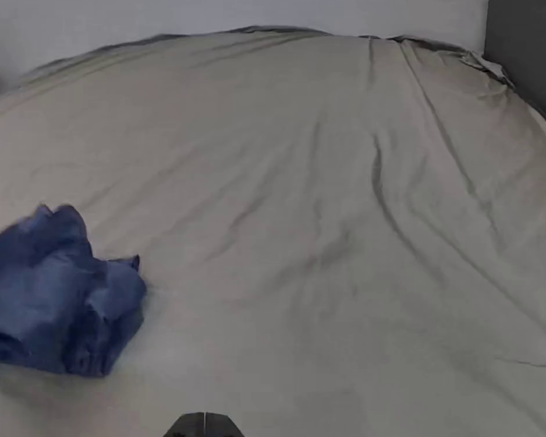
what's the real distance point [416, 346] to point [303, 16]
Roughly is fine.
~119cm
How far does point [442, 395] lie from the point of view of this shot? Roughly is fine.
~23cm
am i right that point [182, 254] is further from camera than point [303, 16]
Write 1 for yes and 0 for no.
0
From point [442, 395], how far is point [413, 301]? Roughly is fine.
~9cm
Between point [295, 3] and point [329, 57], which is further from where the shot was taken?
Point [295, 3]
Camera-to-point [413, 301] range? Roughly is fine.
~30cm
